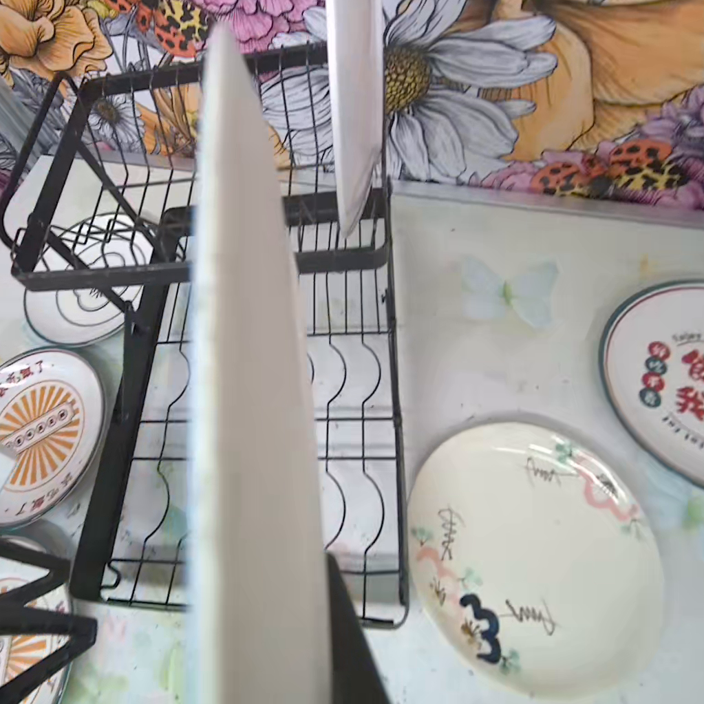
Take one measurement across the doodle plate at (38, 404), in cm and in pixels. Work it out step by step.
Real span ≈ 19.2 cm
Edge pixels: (27, 353), (37, 517)
Apparent span = √((37 - 27)² + (517 - 353)²) = 164 px
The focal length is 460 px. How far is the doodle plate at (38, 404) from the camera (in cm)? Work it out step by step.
Distance from the camera = focal length × real span / apparent span = 460 × 19.2 / 164 = 53.9 cm
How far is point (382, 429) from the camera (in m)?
0.466
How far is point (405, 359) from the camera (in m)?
0.504
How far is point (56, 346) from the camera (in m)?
0.586
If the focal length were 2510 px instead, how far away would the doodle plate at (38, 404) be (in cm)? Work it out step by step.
Distance from the camera = focal length × real span / apparent span = 2510 × 19.2 / 164 = 293.9 cm
